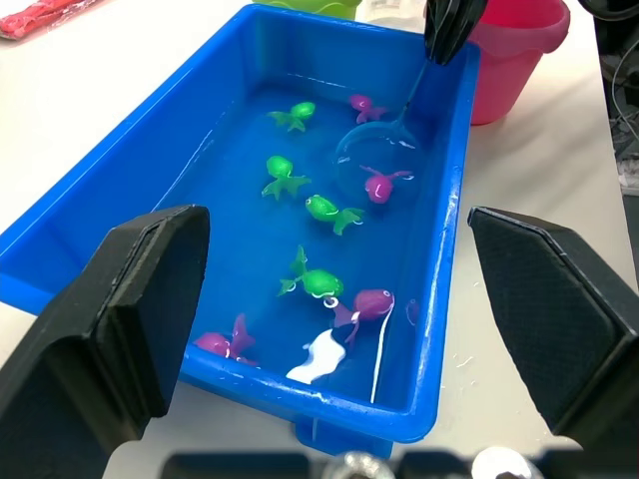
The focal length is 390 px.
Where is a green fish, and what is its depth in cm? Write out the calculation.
Position in the image: (322, 210)
Endpoints: (306, 207), (356, 224)
Span in pixels = sqrt((356 - 306)**2 + (224 - 207)**2) = 53 px
Real span ~ 3.5 cm
Depth = focal length * real span / span in pixels = 390 * 3.5 / 53 = 25.8 cm
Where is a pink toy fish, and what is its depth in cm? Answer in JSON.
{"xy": [362, 104], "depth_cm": 33.1}
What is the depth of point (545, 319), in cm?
6.9
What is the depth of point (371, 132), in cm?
31.5
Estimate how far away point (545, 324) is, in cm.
6.9
